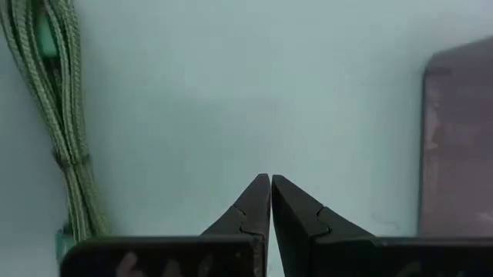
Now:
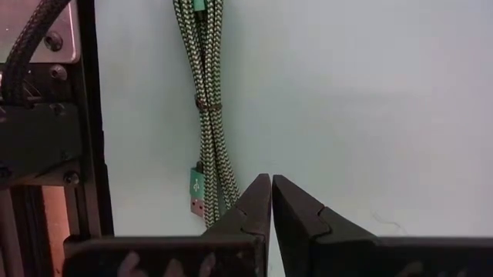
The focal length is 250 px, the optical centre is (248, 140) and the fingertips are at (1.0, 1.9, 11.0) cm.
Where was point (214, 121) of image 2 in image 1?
[84, 174]
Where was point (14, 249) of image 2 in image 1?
out of view
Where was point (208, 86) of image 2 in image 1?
[69, 137]
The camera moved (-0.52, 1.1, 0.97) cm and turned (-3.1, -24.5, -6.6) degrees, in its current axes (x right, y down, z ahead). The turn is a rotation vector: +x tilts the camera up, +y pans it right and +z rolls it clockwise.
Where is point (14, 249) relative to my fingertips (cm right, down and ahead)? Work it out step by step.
In image 1: out of view, so can't triangulate
Depth ≈ 16.4 cm
Right of the camera ≈ -15.5 cm
Down from the camera ≈ 7.2 cm
Offset = (right, down, depth) - fingertips = (-15.5, 7.2, 16.4) - (1.0, 1.9, 11.0) = (-16.5, 5.3, 5.4) cm
Between the fingers? no
